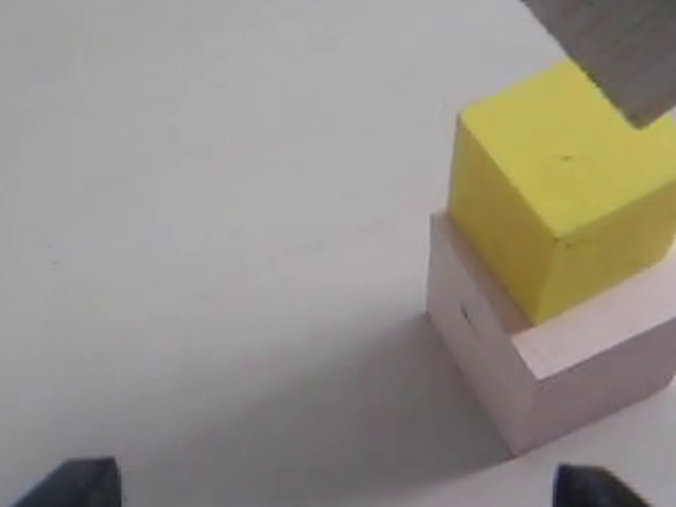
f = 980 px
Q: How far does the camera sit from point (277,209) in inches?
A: 19.4 in or so.
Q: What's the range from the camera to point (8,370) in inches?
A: About 17.7 in from the camera.
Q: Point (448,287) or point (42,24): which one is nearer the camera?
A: Point (448,287) is closest.
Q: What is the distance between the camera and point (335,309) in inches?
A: 18.1 in or so.
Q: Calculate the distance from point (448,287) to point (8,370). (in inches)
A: Straight line: 8.1 in.
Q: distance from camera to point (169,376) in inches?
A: It's 17.5 in away.
